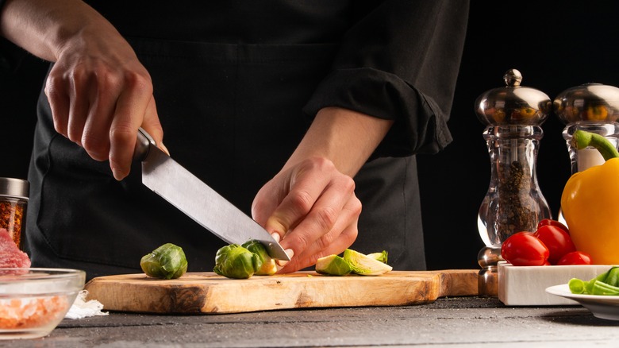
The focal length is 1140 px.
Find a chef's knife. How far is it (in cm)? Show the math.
Position in the image: (198, 198)
Endpoints: (135, 150), (289, 260)
Apparent size = √((289 - 135)² + (260 - 150)²) = 189 px
Real size ≈ 17.6 cm
Depth = focal length × real size / apparent size = 1140 × 17.6 / 189 = 106.2 cm
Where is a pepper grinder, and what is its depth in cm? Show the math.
Position in the image: (510, 169)
Endpoints: (496, 295), (520, 74)
Apparent size = √((520 - 496)² + (295 - 74)²) = 222 px
Real size ≈ 21.2 cm
Depth = focal length × real size / apparent size = 1140 × 21.2 / 222 = 108.9 cm
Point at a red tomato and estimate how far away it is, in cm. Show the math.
Position in the image: (524, 250)
Endpoints: (501, 245), (548, 254)
Apparent size = √((548 - 501)² + (254 - 245)²) = 48 px
Real size ≈ 4.1 cm
Depth = focal length × real size / apparent size = 1140 × 4.1 / 48 = 97.4 cm
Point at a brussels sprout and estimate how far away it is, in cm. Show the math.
Position in the image: (365, 264)
Endpoints: (344, 256), (389, 271)
Apparent size = √((389 - 344)² + (271 - 256)²) = 47 px
Real size ≈ 4.5 cm
Depth = focal length × real size / apparent size = 1140 × 4.5 / 47 = 109.1 cm
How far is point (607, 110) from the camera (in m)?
1.064
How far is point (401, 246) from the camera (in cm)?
137.4
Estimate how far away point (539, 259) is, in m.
0.991
